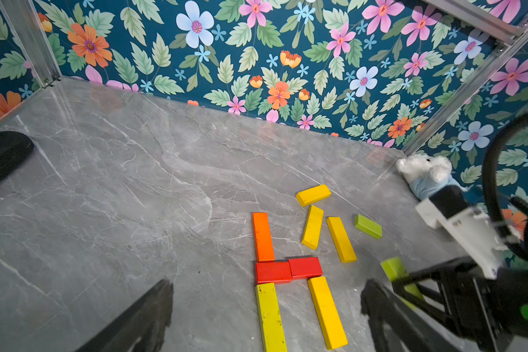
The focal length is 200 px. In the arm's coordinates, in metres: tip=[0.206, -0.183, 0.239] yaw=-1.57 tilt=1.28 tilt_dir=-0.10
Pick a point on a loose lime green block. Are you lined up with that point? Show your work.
Loose lime green block: at (367, 225)
Going straight down, the gripper lands at: (215, 351)
Error right in the image ≈ 0.301 m
Error up in the image ≈ 0.217 m
Image right, in the arm's axes = (cos(yaw), sin(yaw)) = (cos(-1.57), sin(-1.57)) = (0.001, -1.000)
Image up, in the arm's axes = (-sin(yaw), cos(yaw)) = (1.000, 0.001)
Move = error right × image right + error up × image up = 0.301 × (0.001, -1.000) + 0.217 × (1.000, 0.001) = (0.217, -0.301) m
Goal = tip + move = (0.206, -0.183) + (0.217, -0.301) = (0.423, -0.484) m
Distance to move = √(0.217² + (-0.301)²) = 0.371 m
Lined up (within 0.02 m)? 0.371 ≥ 0.02, so no
